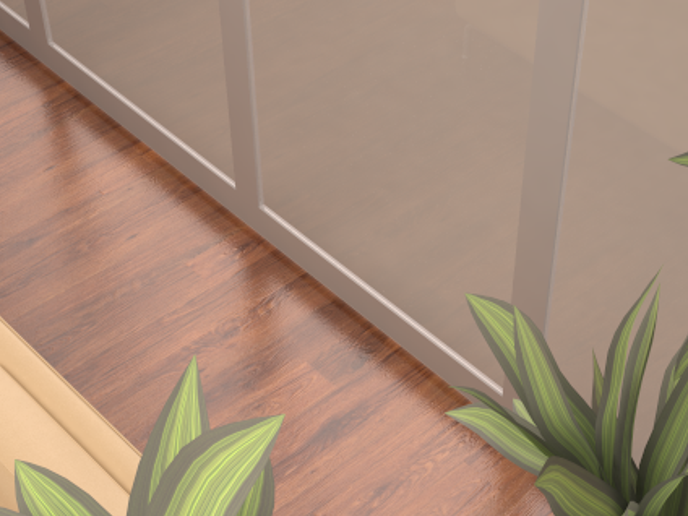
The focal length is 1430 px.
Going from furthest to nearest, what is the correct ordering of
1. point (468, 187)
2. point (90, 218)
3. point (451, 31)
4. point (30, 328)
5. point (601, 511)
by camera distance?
point (90, 218) > point (30, 328) > point (468, 187) > point (451, 31) > point (601, 511)

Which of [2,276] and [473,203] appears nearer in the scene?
[473,203]

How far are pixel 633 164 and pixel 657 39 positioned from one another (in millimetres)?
284

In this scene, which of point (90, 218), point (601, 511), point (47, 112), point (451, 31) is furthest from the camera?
point (47, 112)

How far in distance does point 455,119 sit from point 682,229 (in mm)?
607

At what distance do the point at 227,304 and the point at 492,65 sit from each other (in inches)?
49.1

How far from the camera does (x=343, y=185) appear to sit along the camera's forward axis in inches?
139

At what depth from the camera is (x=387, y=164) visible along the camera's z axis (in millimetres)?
3322

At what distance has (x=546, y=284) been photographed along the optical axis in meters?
3.04

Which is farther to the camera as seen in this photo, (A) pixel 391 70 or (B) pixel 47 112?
(B) pixel 47 112

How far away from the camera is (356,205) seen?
352 centimetres

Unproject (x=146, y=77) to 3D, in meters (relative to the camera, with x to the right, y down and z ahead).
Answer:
(-0.55, -0.51, 4.07)

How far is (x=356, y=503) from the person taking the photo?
3.33 meters

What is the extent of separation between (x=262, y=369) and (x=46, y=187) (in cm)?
96

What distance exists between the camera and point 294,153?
3631mm

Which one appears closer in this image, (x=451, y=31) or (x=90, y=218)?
(x=451, y=31)

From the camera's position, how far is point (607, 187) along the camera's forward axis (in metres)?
2.75

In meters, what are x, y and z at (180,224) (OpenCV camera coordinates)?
(-0.45, -0.09, 4.05)

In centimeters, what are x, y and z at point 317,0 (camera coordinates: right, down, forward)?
(-6, -57, 322)

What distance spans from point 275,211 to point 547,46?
1339 millimetres

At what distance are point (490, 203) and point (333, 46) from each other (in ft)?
1.73

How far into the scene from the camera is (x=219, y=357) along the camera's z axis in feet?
12.1

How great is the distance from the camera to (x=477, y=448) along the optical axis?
344cm
